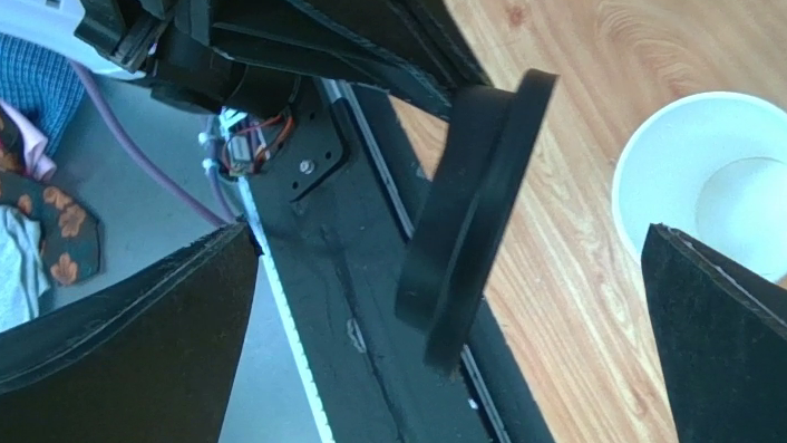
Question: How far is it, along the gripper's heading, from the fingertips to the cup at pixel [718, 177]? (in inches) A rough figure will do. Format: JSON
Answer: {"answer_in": 6}

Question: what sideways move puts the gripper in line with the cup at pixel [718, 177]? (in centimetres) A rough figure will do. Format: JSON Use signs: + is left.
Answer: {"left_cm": -15}

